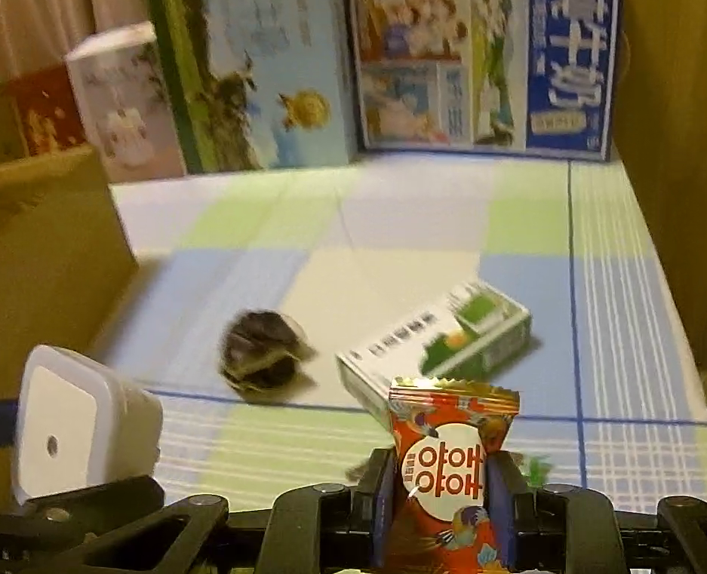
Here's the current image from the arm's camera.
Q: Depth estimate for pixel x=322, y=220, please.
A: approximately 53.8 centimeters
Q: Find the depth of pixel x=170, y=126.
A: approximately 62.5 centimeters
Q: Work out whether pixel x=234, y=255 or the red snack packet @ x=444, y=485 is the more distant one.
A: pixel x=234, y=255
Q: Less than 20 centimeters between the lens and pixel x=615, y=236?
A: nope
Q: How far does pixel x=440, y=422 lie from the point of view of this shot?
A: approximately 13.5 centimeters
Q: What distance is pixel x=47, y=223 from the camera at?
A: approximately 37.7 centimeters
